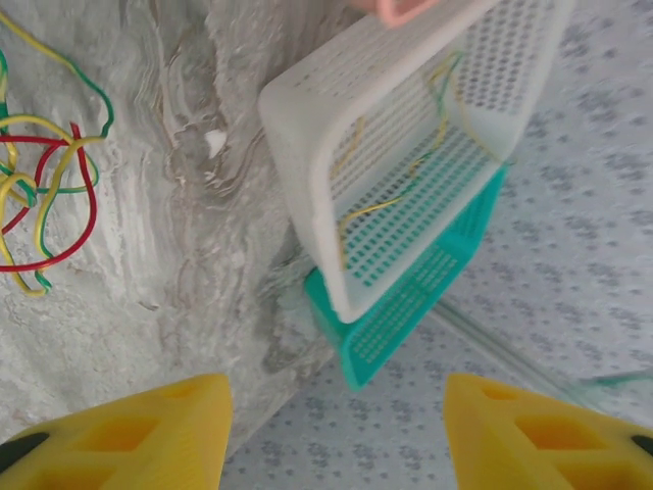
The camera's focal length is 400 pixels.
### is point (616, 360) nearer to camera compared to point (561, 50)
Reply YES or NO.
NO

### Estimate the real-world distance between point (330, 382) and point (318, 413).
6.9 cm

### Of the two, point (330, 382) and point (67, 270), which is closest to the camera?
point (67, 270)

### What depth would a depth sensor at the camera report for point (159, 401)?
7.6 cm

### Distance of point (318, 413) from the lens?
79.8 cm

